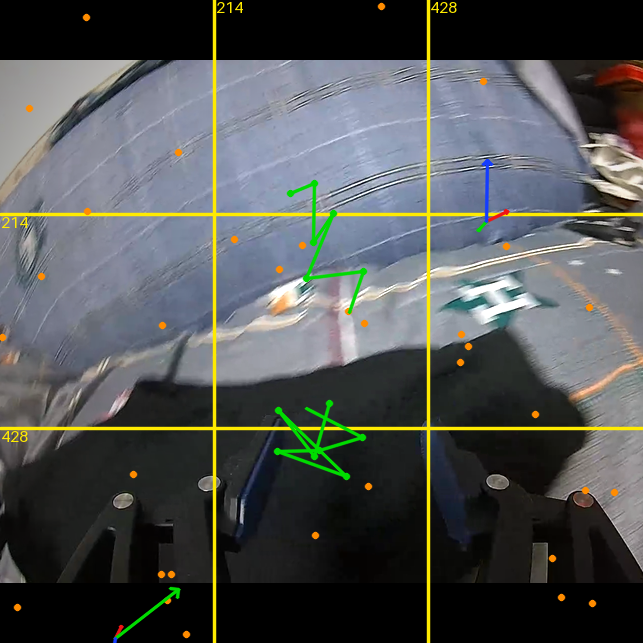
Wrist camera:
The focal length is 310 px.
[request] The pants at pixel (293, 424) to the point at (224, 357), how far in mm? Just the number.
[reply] 168
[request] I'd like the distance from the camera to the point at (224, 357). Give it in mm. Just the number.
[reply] 319
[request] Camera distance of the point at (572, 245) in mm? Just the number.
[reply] 285
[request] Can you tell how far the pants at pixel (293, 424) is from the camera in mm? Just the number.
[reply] 178
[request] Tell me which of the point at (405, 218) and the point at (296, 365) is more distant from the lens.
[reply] point at (405, 218)
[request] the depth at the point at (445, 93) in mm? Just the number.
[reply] 329
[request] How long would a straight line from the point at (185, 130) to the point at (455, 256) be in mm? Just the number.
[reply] 409
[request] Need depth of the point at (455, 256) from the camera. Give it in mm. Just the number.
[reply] 350
